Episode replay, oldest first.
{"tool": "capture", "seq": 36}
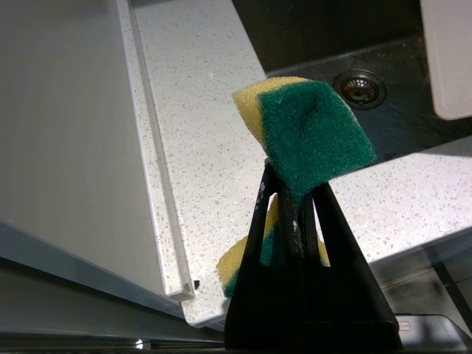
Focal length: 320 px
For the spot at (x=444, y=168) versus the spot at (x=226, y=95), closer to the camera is the spot at (x=444, y=168).
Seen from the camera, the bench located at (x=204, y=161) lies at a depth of 30.8 centimeters.
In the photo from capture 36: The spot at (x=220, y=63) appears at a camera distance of 38.5 centimeters.
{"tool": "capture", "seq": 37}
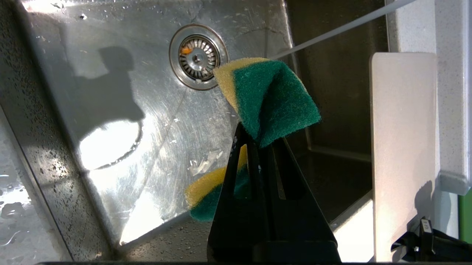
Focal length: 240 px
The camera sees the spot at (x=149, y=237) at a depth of 40.2 centimeters.
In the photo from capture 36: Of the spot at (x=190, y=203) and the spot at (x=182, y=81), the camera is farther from the spot at (x=182, y=81).
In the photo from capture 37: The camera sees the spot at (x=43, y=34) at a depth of 31.4 centimeters.
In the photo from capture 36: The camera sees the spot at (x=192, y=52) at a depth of 39.8 centimeters.
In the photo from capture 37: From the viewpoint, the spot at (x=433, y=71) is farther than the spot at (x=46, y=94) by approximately 12.9 centimeters.
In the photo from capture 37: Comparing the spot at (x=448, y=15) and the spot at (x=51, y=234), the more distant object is the spot at (x=448, y=15).
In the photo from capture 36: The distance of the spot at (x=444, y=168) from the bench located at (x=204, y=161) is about 23.6 centimeters.
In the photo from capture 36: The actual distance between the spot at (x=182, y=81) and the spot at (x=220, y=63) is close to 5.4 centimeters.
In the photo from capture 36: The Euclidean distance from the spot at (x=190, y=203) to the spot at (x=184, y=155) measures 5.2 centimeters.
